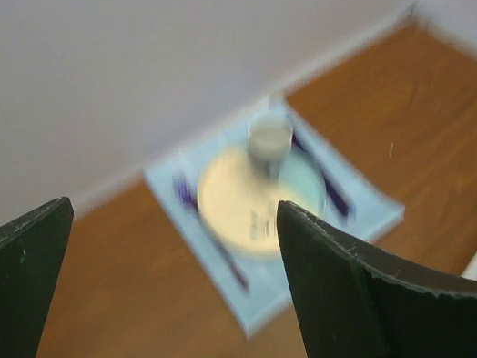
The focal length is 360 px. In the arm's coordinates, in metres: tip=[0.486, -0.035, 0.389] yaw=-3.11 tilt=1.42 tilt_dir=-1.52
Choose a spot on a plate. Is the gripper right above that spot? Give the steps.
Plate: pixel (238, 200)
Spot straight below the gripper: (204, 325)
Error right in the image ≈ 0.058 m
Error up in the image ≈ 0.179 m
Image right, in the arm's axes = (cos(yaw), sin(yaw)) = (cos(-3.11), sin(-3.11)) = (-1.000, -0.032)
Image up, in the arm's axes = (-sin(yaw), cos(yaw)) = (0.032, -1.000)
Move = error right · image right + error up · image up = 0.058 · (-1.000, -0.032) + 0.179 · (0.032, -1.000) = (-0.052, -0.181) m
Goal = tip + move = (0.486, -0.035) + (-0.052, -0.181) = (0.434, -0.216) m
Distance to move = √((-0.052)² + (-0.181)²) = 0.188 m
Lined up (within 0.02 m)? 0.188 ≥ 0.02, so no
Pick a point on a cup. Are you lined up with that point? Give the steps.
Cup: pixel (270, 133)
Spot straight below the gripper: (204, 325)
Error right in the image ≈ 0.108 m
Error up in the image ≈ 0.254 m
Image right, in the arm's axes = (cos(yaw), sin(yaw)) = (cos(-3.11), sin(-3.11)) = (-1.000, -0.032)
Image up, in the arm's axes = (-sin(yaw), cos(yaw)) = (0.032, -1.000)
Move = error right · image right + error up · image up = 0.108 · (-1.000, -0.032) + 0.254 · (0.032, -1.000) = (-0.100, -0.257) m
Goal = tip + move = (0.486, -0.035) + (-0.100, -0.257) = (0.386, -0.292) m
Distance to move = √((-0.100)² + (-0.257)²) = 0.276 m
Lined up (within 0.02 m)? 0.276 ≥ 0.02, so no
